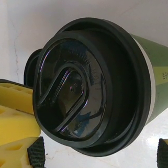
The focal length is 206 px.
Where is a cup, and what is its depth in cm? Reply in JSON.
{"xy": [104, 90], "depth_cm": 10.6}
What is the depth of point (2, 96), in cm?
18.3
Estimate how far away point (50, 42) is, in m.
0.13
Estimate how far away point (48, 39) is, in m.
0.34
